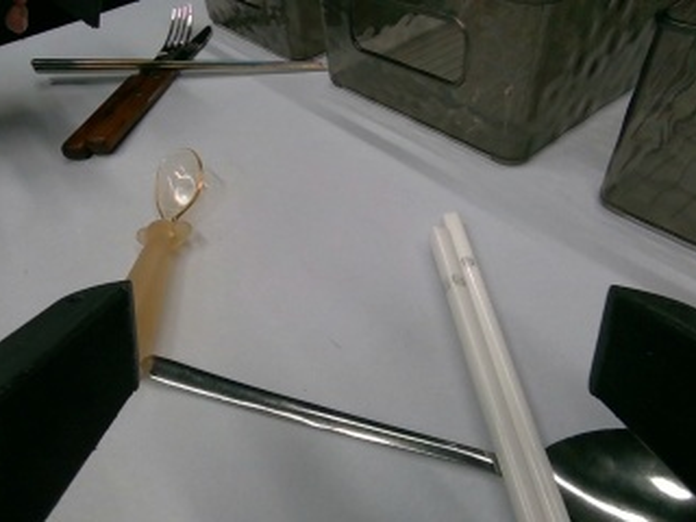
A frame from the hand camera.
The range from the camera to the metal spoon at pixel [312, 416] is 15.5 centimeters.
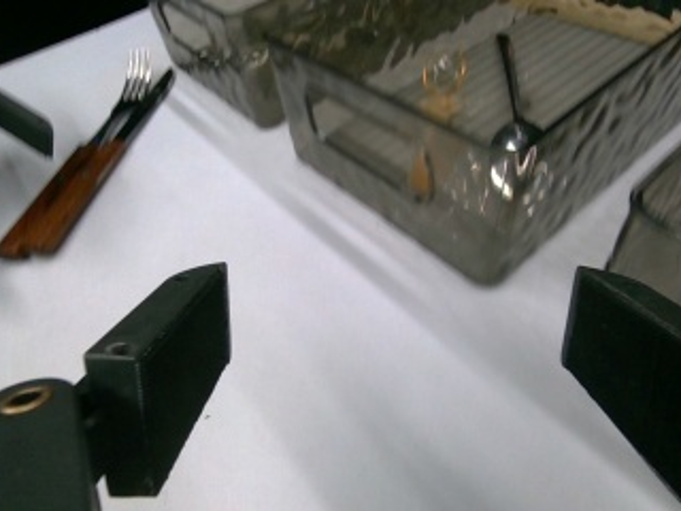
The range from the camera to the forks at pixel [81, 182] is 28.6 centimeters.
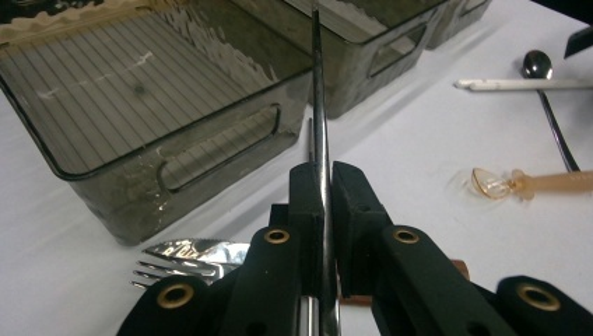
The range from the camera to the surface at [101, 234] is 19.1 centimeters.
